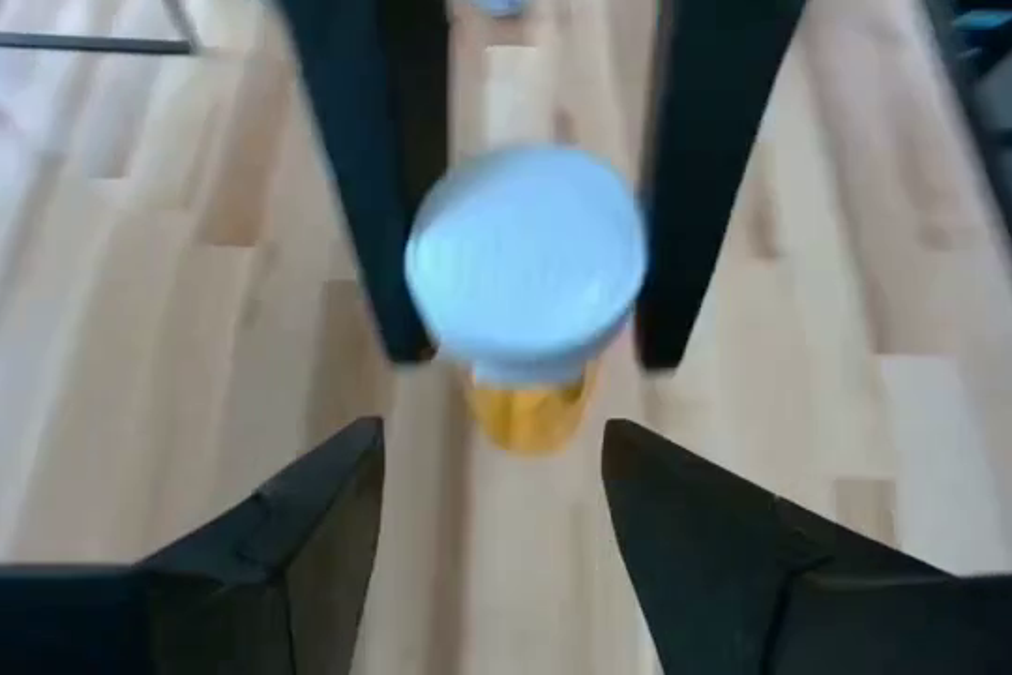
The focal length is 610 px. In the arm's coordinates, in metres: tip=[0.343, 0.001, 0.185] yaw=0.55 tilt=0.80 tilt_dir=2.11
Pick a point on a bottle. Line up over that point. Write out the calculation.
Bottle: at (527, 240)
Going straight down, the gripper lands at: (505, 448)
Error right in the image ~ 0.000 m
Error up in the image ~ 0.014 m
Image right, in the arm's axes = (cos(yaw), sin(yaw)) = (cos(0.55), sin(0.55)) = (0.853, 0.523)
Image up, in the arm's axes = (-sin(yaw), cos(yaw)) = (-0.523, 0.853)
Move = error right * image right + error up * image up = 0.000 * (0.853, 0.523) + 0.014 * (-0.523, 0.853) = (-0.007, 0.012) m
New position = tip + move = (0.343, 0.001) + (-0.007, 0.012) = (0.336, 0.013) m
Distance to move = sqrt((-0.007)**2 + 0.012**2) = 0.014 m
Lined up before moving (within 0.02 m)? 0.014 < 0.02, so yes
